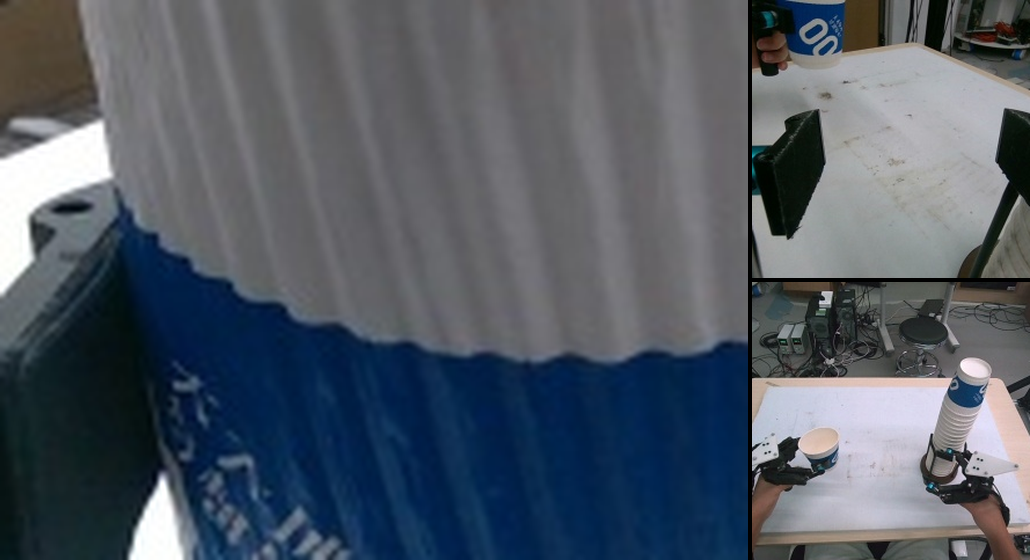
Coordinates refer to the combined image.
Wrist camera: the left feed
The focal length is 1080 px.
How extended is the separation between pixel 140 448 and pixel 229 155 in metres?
0.037

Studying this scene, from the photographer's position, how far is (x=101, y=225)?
0.297 feet

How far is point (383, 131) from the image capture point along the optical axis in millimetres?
56

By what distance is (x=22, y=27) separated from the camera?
8.524 feet

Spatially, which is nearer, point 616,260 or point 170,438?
point 616,260

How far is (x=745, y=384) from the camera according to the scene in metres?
0.063

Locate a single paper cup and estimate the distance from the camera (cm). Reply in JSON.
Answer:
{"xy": [557, 290], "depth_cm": 5.9}

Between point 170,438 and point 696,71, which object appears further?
point 170,438

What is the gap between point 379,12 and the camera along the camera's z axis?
5.2 cm

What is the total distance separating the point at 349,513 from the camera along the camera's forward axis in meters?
0.070

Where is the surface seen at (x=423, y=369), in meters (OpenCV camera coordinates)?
(0.003, 0.005, 0.063)

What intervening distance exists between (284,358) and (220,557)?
0.078 feet

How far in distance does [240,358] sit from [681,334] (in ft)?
0.092

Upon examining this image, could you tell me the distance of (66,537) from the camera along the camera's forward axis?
0.261 ft

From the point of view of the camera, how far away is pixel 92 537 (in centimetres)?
8.4

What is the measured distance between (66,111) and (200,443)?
9.154 ft

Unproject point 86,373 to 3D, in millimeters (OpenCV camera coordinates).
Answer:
(-21, 7, 81)
